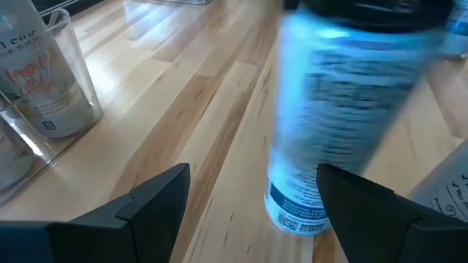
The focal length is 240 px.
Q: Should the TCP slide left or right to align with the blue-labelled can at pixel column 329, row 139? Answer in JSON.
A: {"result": "right"}
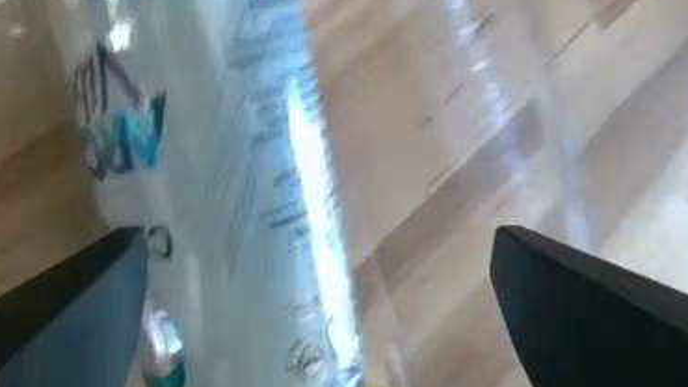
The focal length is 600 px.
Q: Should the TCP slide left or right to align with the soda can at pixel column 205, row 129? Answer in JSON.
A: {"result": "left"}
